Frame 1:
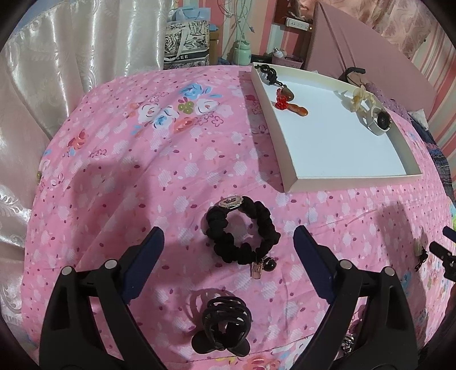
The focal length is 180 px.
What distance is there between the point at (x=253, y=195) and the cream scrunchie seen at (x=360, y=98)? 31.4 cm
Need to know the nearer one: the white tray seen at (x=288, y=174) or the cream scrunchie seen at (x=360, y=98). the white tray
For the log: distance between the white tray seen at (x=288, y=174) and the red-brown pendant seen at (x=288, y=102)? 14.3 cm
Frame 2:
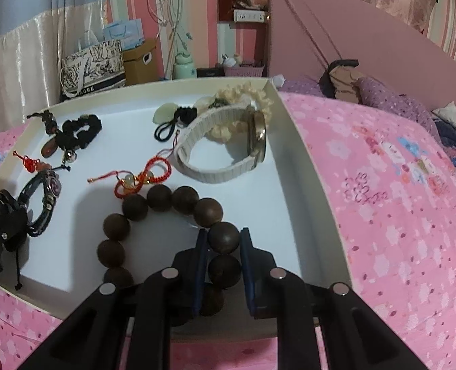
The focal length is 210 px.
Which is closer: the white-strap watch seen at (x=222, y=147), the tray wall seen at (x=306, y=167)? the tray wall
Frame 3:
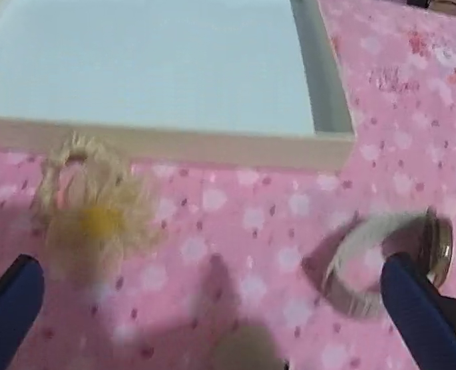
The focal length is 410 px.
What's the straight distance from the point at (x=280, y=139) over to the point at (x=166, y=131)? 6.9 cm
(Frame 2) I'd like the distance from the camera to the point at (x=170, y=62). 92.1 cm
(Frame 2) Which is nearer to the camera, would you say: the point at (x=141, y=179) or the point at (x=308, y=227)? the point at (x=308, y=227)
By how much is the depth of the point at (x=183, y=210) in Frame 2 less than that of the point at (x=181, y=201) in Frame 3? 10.9 cm
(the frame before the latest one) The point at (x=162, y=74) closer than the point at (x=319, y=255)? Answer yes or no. no
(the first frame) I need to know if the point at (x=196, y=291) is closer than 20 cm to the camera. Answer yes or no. yes
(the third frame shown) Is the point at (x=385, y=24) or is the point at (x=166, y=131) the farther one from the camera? the point at (x=385, y=24)
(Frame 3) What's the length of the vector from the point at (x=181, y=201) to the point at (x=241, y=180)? 4.1 cm
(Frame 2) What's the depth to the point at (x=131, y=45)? 65.0 cm
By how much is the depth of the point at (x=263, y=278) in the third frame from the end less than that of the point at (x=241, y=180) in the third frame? 12.1 cm
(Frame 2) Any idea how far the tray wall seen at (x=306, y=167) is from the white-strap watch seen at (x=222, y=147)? 8.2 cm
